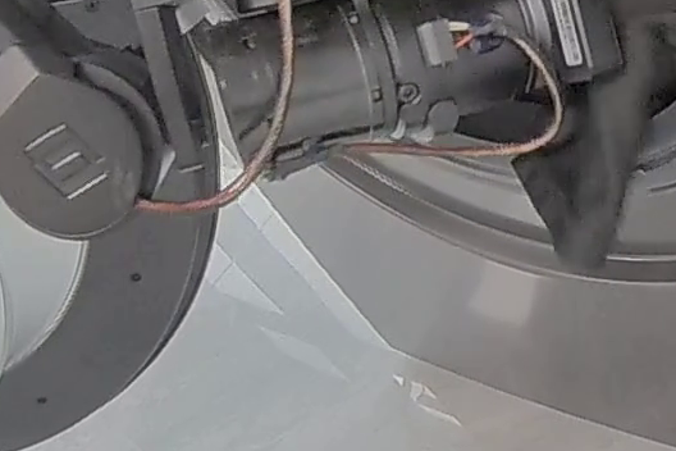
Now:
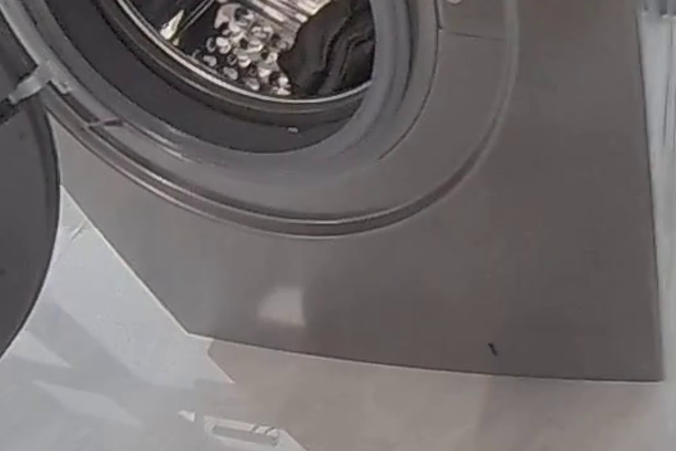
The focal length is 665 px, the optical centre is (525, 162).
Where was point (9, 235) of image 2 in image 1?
[146, 233]
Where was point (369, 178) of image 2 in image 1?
out of view
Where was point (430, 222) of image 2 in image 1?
out of view
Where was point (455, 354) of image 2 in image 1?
out of view
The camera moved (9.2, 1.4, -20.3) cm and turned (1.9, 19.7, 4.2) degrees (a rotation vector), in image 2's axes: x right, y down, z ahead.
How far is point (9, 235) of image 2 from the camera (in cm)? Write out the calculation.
In image 1: (146, 233)
Lens distortion: too large to triangulate
Estimated depth: about 48.5 cm
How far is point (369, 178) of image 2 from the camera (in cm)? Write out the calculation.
In image 1: out of view, so can't triangulate
Estimated depth: about 50.1 cm
